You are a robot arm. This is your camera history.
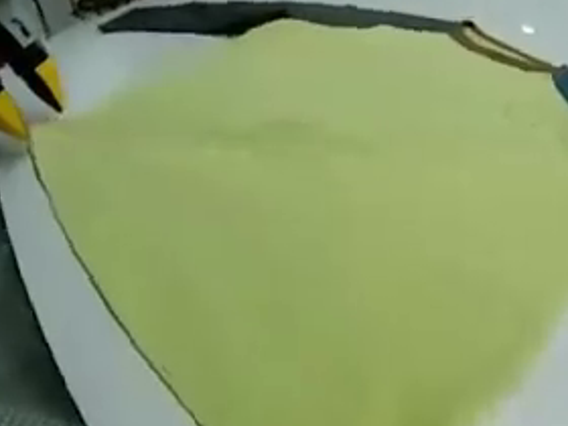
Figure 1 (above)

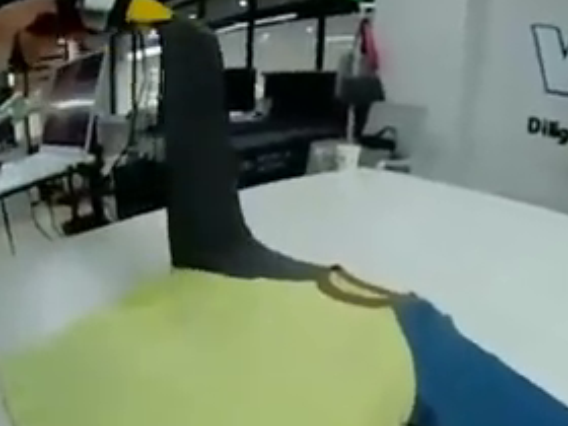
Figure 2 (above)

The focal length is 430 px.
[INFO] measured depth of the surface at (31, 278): 59.4cm
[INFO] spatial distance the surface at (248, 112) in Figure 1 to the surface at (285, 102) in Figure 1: 2.7cm
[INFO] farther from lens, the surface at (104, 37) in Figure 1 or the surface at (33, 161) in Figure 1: the surface at (104, 37) in Figure 1
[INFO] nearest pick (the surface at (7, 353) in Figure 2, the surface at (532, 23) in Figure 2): the surface at (7, 353) in Figure 2
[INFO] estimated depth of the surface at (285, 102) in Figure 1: 30.3cm
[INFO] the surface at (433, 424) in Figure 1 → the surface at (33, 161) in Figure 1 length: 33.0cm
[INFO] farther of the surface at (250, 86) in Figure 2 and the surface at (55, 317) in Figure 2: the surface at (250, 86) in Figure 2
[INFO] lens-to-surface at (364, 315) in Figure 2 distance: 45.9cm
